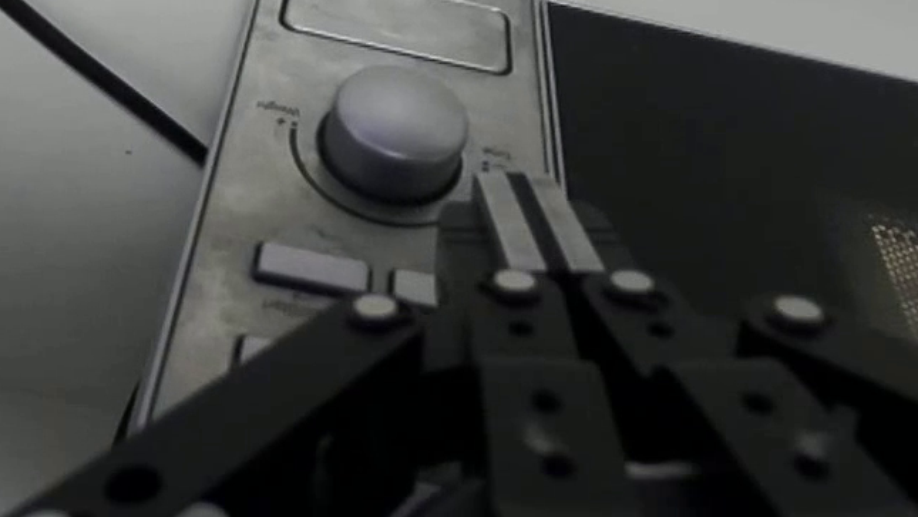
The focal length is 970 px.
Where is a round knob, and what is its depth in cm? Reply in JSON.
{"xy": [399, 133], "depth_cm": 20.8}
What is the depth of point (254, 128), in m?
0.22
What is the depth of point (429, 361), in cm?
11.9
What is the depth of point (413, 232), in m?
0.20
